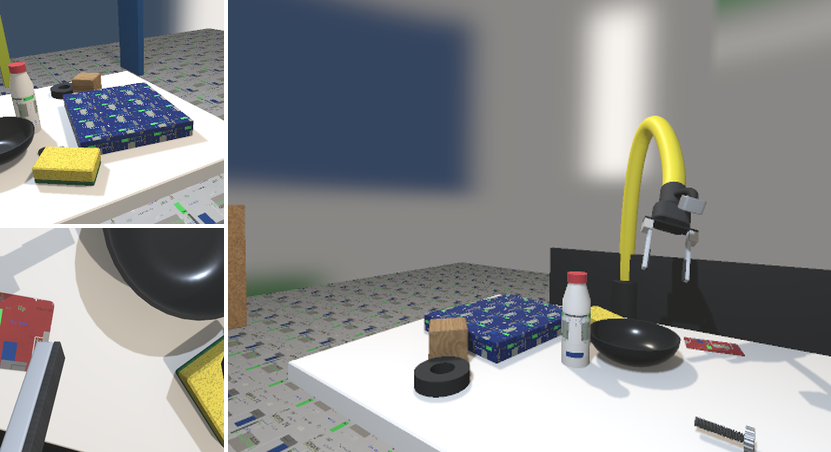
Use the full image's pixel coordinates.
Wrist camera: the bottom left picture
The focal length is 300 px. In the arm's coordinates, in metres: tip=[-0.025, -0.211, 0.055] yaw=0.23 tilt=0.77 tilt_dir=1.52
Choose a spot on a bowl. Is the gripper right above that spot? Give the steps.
Bowl: at (197, 233)
Going straight down, the gripper lands at: (103, 320)
Offset right in the picture ~ 0.072 m
Offset up in the picture ~ 0.071 m
Picture right, in the arm's axes = (cos(yaw), sin(yaw)) = (cos(0.23), sin(0.23)) = (0.974, 0.228)
Picture up, in the arm's axes = (-sin(yaw), cos(yaw)) = (-0.228, 0.974)
Move = offset right * picture right + offset up * picture up = 0.072 * (0.974, 0.228) + 0.071 * (-0.228, 0.974) = (0.054, 0.086) m
Target = tip + move = (-0.025, -0.211) + (0.054, 0.086) = (0.029, -0.125) m
Length of the move = sqrt(0.054**2 + 0.086**2) = 0.102 m
Lined up (within 0.02 m)? 0.102 >= 0.02, so no
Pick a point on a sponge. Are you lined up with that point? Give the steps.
Sponge: at (212, 390)
Going straight down, the gripper lands at: (103, 320)
Offset right in the picture ~ 0.082 m
Offset up in the picture ~ -0.050 m
Picture right, in the arm's axes = (cos(yaw), sin(yaw)) = (cos(0.23), sin(0.23)) = (0.974, 0.228)
Picture up, in the arm's axes = (-sin(yaw), cos(yaw)) = (-0.228, 0.974)
Move = offset right * picture right + offset up * picture up = 0.082 * (0.974, 0.228) + (-0.050) * (-0.228, 0.974) = (0.091, -0.030) m
Target = tip + move = (-0.025, -0.211) + (0.091, -0.030) = (0.066, -0.241) m
Length of the move = sqrt(0.091**2 + (-0.030)**2) = 0.096 m
Lined up (within 0.02 m)? 0.096 >= 0.02, so no
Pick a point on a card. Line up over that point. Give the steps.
Card: at (10, 328)
Going straight down, the gripper lands at: (103, 320)
Offset right in the picture ~ -0.066 m
Offset up in the picture ~ -0.006 m
Picture right, in the arm's axes = (cos(yaw), sin(yaw)) = (cos(0.23), sin(0.23)) = (0.974, 0.228)
Picture up, in the arm's axes = (-sin(yaw), cos(yaw)) = (-0.228, 0.974)
Move = offset right * picture right + offset up * picture up = -0.066 * (0.974, 0.228) + (-0.006) * (-0.228, 0.974) = (-0.063, -0.021) m
Target = tip + move = (-0.025, -0.211) + (-0.063, -0.021) = (-0.088, -0.232) m
Length of the move = sqrt((-0.063)**2 + (-0.021)**2) = 0.066 m
Lined up before moving (within 0.02 m)? 0.066 >= 0.02, so no
